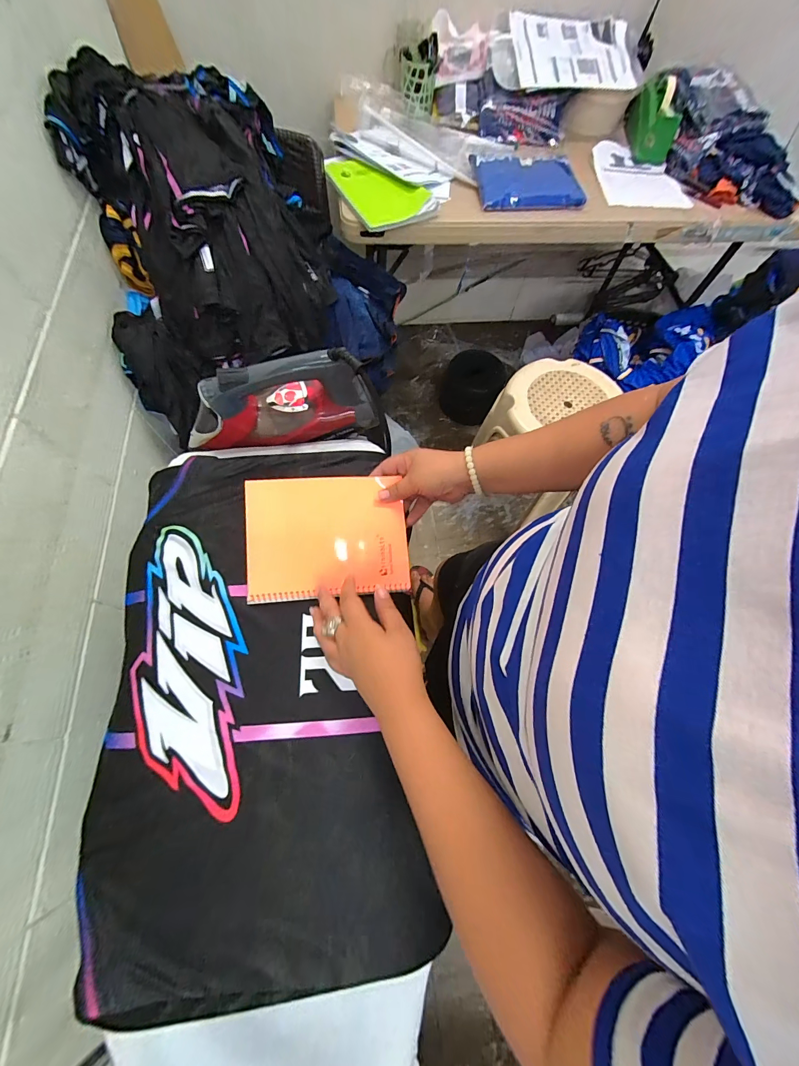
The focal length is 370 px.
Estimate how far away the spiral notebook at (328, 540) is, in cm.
46.9
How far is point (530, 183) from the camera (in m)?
0.854
